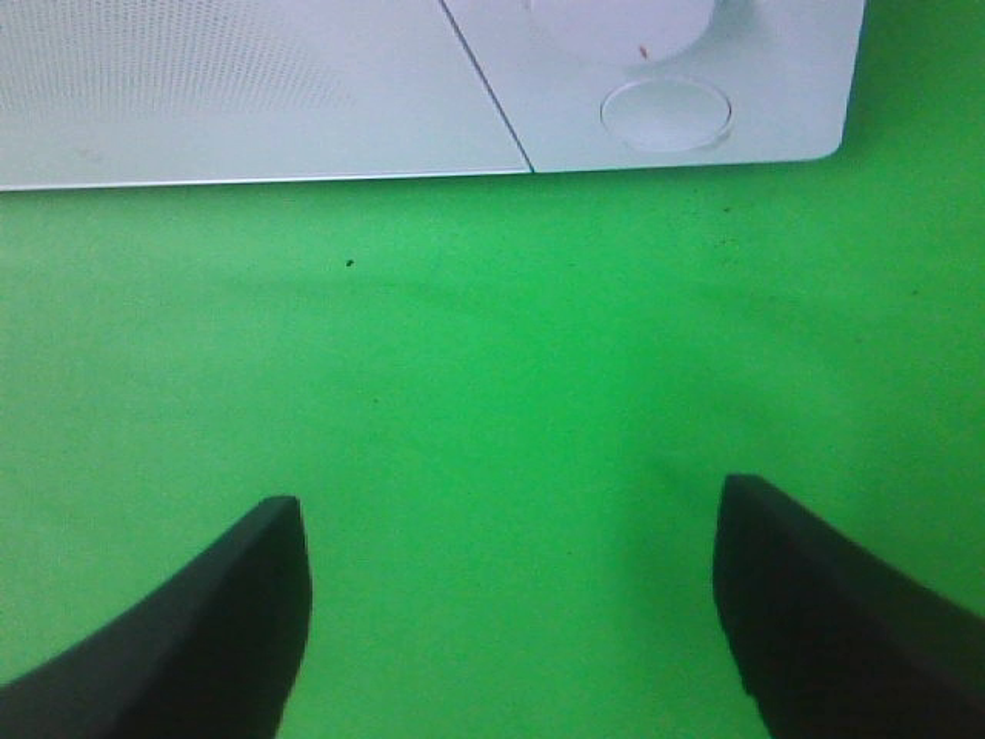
**What's the straight-line gap from fingertip to the round button?
a. 8.0 cm b. 24.5 cm c. 16.9 cm d. 11.6 cm**
d.

